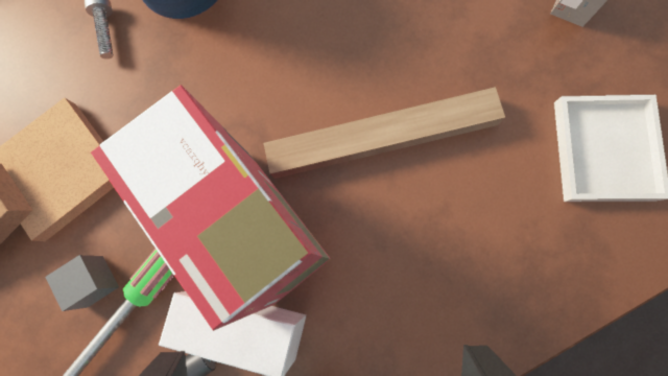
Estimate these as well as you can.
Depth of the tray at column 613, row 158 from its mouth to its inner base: 0.8 centimetres
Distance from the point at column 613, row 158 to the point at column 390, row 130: 15.9 centimetres
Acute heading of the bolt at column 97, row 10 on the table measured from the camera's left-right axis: 75 deg
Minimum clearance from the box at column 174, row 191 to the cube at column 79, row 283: 8.0 centimetres
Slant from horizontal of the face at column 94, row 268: 90 deg
